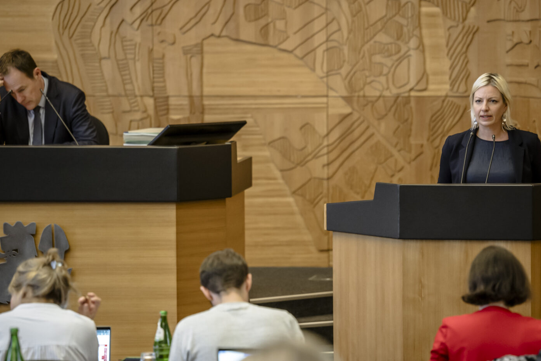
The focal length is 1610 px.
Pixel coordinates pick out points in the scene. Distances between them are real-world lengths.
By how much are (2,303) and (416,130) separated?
6672 millimetres

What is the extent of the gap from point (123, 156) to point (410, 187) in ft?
5.39

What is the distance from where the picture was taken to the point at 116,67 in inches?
558

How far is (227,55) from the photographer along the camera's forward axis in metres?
14.2

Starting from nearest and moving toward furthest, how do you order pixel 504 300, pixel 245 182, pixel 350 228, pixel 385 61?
pixel 504 300 < pixel 350 228 < pixel 245 182 < pixel 385 61

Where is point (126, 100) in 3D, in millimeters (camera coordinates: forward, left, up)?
(14202, 1272, 704)

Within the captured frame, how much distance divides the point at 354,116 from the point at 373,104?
0.66 ft

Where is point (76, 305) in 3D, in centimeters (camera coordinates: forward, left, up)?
(848, 102, -66)

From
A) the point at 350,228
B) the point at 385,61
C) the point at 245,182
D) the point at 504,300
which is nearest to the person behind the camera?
the point at 504,300

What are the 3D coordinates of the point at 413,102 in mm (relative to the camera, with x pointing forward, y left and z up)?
(14167, -1257, 686)

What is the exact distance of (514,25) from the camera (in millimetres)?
13897

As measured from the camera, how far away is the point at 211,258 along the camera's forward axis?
19.1 feet

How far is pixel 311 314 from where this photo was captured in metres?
11.2

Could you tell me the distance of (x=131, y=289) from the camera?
324 inches

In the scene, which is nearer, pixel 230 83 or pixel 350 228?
pixel 350 228

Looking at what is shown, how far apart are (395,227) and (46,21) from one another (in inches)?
291

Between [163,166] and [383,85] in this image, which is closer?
[163,166]

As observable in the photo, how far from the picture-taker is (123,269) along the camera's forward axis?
8.23m

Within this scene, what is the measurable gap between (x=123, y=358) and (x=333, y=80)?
6.26 meters

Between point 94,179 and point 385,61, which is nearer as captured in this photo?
point 94,179

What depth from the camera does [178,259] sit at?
323 inches

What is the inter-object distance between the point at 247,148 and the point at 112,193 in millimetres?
6134

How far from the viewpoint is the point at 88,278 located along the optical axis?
8.26 meters
